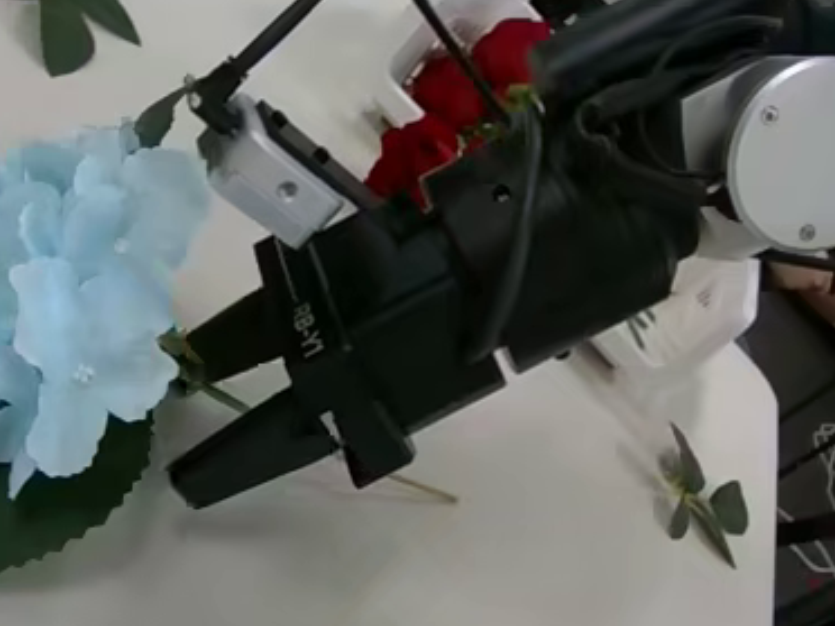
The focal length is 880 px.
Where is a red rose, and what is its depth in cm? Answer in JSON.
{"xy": [443, 86], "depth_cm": 73.4}
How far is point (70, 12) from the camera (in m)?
0.50
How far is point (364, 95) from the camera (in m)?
0.74
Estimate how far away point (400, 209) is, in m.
0.33
